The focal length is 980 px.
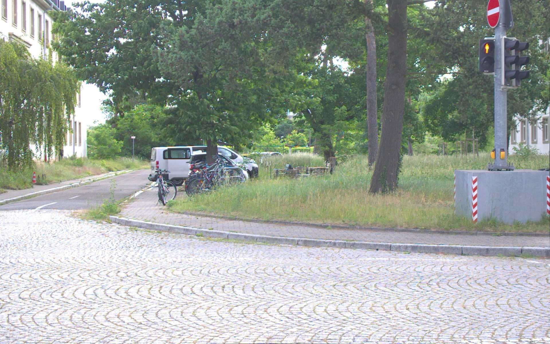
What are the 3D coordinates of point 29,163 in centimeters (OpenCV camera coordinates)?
(-1170, -25, 4716)

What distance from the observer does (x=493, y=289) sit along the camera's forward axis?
34.8 ft

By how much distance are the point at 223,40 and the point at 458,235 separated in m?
6.98

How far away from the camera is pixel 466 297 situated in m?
10.2

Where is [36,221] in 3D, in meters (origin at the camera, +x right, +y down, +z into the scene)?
(-5.36, 1.18, 22.22)

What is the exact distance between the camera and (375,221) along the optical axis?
1851 cm

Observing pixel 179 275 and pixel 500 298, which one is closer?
pixel 500 298

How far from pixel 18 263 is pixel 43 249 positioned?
2.36 meters

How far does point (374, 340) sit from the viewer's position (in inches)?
313

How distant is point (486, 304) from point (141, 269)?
490cm

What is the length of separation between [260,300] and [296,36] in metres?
11.4

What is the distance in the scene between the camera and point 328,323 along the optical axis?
871 centimetres

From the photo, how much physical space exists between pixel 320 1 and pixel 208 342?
46.0 ft

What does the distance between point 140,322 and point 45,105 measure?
39509 millimetres

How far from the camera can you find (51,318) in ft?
29.5

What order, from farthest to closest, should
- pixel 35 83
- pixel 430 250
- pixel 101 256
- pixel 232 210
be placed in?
pixel 35 83 → pixel 232 210 → pixel 430 250 → pixel 101 256

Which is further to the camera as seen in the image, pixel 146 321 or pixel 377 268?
pixel 377 268

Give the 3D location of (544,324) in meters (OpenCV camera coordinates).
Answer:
(2.39, 1.37, 8.64)

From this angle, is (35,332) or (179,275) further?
(179,275)

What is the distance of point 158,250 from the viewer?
51.5ft

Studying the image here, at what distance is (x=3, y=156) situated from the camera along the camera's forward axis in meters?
47.0

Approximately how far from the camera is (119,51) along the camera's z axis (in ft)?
122

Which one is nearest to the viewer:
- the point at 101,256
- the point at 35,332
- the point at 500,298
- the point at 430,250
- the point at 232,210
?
the point at 35,332
